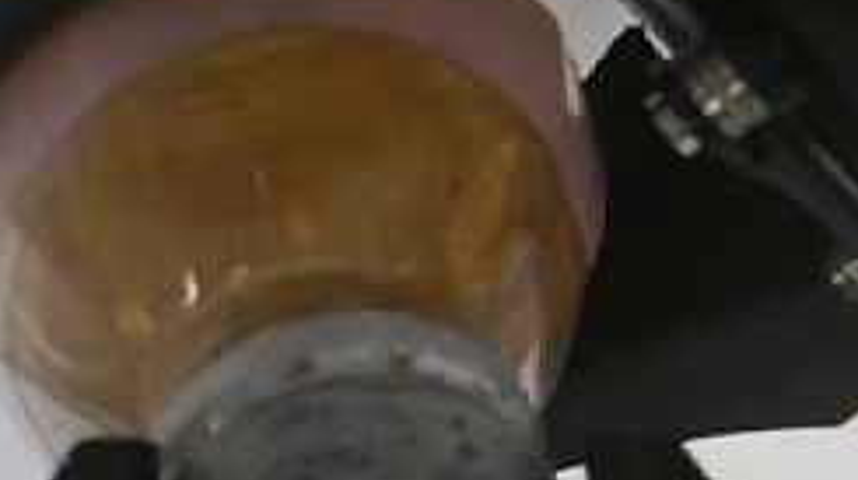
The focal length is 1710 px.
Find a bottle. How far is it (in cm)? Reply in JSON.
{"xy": [267, 222], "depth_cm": 12.3}
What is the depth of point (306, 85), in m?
0.126
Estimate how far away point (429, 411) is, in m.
0.107
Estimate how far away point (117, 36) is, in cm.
12.9
